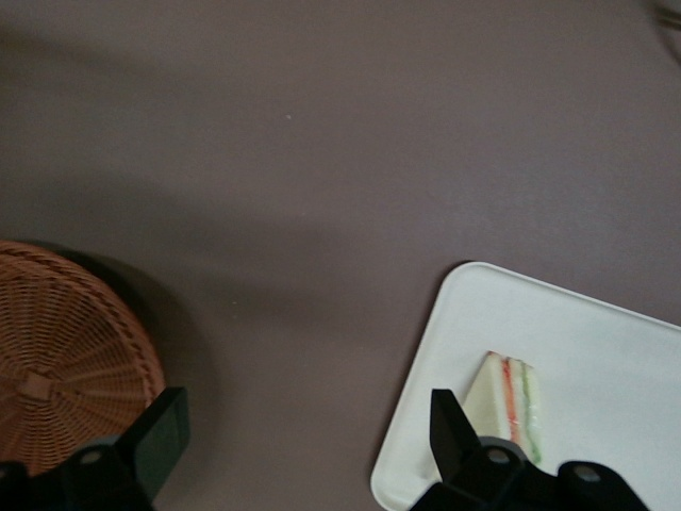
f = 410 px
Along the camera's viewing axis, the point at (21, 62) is 0.38 metres out.
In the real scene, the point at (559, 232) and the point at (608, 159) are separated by 0.08 metres, point to point.
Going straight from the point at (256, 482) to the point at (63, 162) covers 0.37 metres.
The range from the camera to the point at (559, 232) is 0.38 metres.
